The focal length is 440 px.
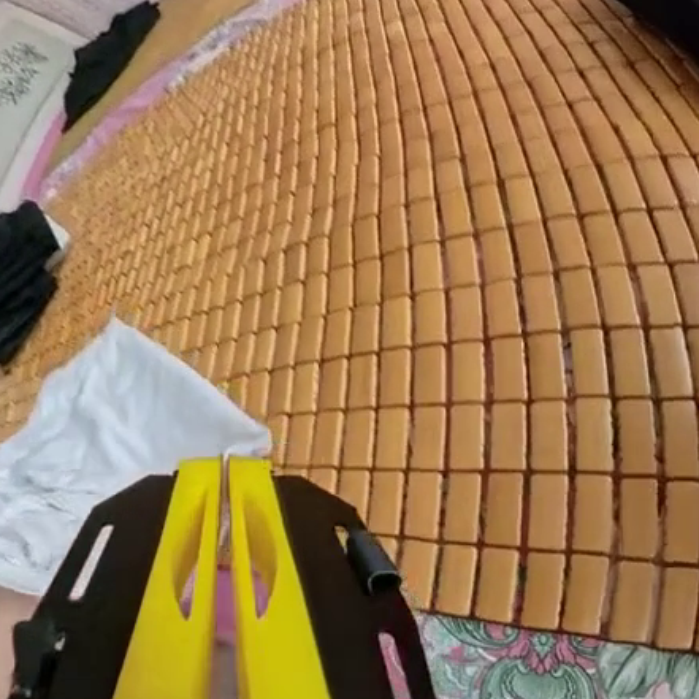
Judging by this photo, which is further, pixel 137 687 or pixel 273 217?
pixel 273 217

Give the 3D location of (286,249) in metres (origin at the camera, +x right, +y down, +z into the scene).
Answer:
(-0.051, -0.086, 0.379)

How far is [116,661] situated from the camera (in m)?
0.05

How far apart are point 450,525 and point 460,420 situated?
5.7cm

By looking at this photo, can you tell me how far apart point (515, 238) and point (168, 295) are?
1.121 feet

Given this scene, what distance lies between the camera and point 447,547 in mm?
220

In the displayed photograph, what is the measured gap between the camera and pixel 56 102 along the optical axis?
1.30 meters

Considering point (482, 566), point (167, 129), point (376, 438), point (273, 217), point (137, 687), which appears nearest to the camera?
point (137, 687)

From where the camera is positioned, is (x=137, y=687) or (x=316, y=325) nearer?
(x=137, y=687)

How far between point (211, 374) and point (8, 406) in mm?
531

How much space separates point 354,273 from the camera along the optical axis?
1.085 ft

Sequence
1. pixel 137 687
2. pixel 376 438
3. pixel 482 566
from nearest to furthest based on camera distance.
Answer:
pixel 137 687
pixel 482 566
pixel 376 438

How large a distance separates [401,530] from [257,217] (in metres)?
0.32

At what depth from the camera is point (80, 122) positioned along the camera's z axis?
3.754 ft

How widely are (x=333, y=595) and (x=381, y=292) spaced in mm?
254

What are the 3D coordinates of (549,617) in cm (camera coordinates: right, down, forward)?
(10.5, 11.9, 18.3)

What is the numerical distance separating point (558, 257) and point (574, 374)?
0.07 m

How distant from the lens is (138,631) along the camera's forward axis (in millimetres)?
55

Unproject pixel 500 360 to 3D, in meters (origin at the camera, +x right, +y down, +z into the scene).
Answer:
(0.085, 0.004, 0.250)

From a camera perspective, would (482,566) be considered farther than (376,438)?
No

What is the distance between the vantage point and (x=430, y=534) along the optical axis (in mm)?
227

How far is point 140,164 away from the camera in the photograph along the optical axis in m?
0.66

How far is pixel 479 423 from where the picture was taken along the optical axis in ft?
0.79
